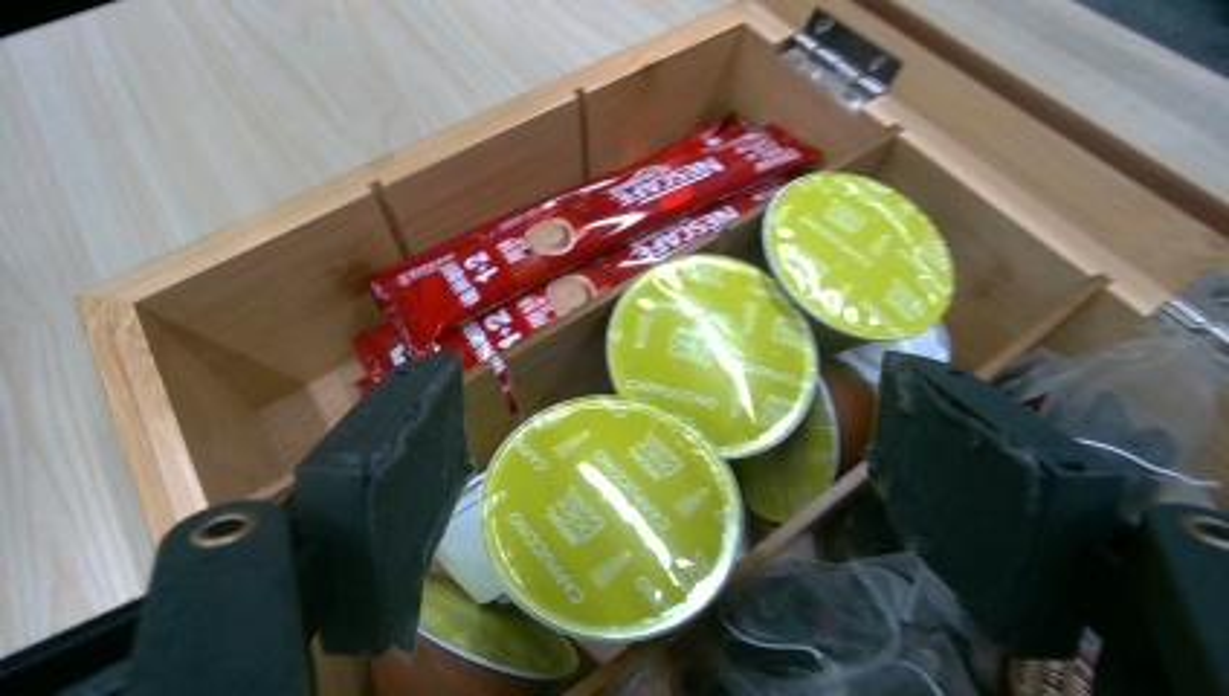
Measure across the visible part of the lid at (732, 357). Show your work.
Actual span ≈ 5.3 cm
Opposite edges: (626, 293), (810, 404)
Apparent span = √((810 − 626)² + (404 − 293)²) = 215 px
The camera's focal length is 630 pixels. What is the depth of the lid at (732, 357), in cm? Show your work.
Distance from the camera = focal length × actual span ÷ apparent span = 630 × 5.3 ÷ 215 = 15.5 cm
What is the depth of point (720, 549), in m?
0.123
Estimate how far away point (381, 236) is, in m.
0.191
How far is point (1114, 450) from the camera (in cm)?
13.8
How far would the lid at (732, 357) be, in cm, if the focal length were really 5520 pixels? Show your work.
Distance from the camera = focal length × actual span ÷ apparent span = 5520 × 5.3 ÷ 215 = 136.1 cm
